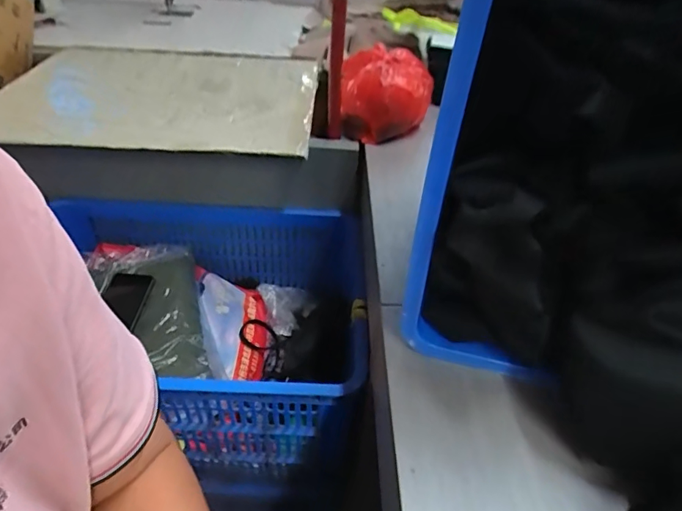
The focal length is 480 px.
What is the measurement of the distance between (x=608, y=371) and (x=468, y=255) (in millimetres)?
145

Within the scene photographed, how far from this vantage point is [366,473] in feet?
2.491

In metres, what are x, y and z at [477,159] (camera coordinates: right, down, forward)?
(0.126, -0.089, 0.442)

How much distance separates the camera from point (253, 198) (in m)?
0.882

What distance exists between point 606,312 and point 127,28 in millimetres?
1388

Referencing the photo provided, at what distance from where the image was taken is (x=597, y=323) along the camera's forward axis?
39.1 cm

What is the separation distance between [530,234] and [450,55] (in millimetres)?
622

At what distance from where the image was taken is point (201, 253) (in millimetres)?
965

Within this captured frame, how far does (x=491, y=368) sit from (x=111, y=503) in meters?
0.357

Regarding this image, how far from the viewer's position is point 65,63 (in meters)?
0.998

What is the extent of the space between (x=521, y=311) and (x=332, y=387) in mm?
316

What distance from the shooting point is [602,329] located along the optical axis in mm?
387

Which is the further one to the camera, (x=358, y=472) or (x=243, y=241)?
(x=243, y=241)

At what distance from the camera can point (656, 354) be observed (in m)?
0.367

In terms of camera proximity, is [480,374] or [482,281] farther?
[480,374]

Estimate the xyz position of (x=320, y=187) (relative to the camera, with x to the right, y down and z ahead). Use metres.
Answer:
(-0.037, -0.123, 0.866)

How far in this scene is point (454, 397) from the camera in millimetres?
475

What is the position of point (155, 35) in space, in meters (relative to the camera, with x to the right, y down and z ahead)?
(-0.492, -0.584, 1.271)

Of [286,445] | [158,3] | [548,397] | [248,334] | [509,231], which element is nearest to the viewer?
[509,231]

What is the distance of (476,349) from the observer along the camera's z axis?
490 mm

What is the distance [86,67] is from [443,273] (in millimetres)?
917

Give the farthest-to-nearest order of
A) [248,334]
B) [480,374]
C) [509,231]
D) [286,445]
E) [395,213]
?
[248,334] → [286,445] → [395,213] → [480,374] → [509,231]
